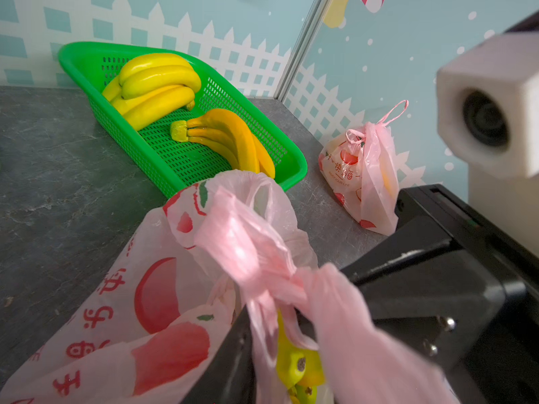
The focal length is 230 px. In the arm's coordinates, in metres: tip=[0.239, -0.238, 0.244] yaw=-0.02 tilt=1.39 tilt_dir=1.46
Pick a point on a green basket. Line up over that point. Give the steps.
Green basket: at (194, 164)
Spot straight below the gripper: (293, 323)
Error right in the image ~ -0.116 m
Error up in the image ~ 0.331 m
Image right, in the arm's axes = (cos(yaw), sin(yaw)) = (cos(-0.02), sin(-0.02)) = (1.000, -0.020)
Image up, in the arm's axes = (-sin(yaw), cos(yaw)) = (0.020, 1.000)
Move = error right * image right + error up * image up = -0.116 * (1.000, -0.020) + 0.331 * (0.020, 1.000) = (-0.109, 0.333) m
Goal = tip + move = (0.239, -0.238) + (-0.109, 0.333) = (0.130, 0.095) m
Distance to move = sqrt((-0.109)**2 + 0.333**2) = 0.350 m
Lined up already (within 0.02 m)? 0.350 >= 0.02, so no
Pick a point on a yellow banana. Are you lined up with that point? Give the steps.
Yellow banana: at (161, 76)
Spot straight below the gripper: (293, 323)
Error right in the image ~ -0.210 m
Error up in the image ~ 0.379 m
Image right, in the arm's axes = (cos(yaw), sin(yaw)) = (cos(-0.02), sin(-0.02)) = (1.000, -0.020)
Image up, in the arm's axes = (-sin(yaw), cos(yaw)) = (0.020, 1.000)
Move = error right * image right + error up * image up = -0.210 * (1.000, -0.020) + 0.379 * (0.020, 1.000) = (-0.202, 0.383) m
Goal = tip + move = (0.239, -0.238) + (-0.202, 0.383) = (0.037, 0.145) m
Distance to move = sqrt((-0.202)**2 + 0.383**2) = 0.433 m
Lined up (within 0.02 m)? 0.433 >= 0.02, so no
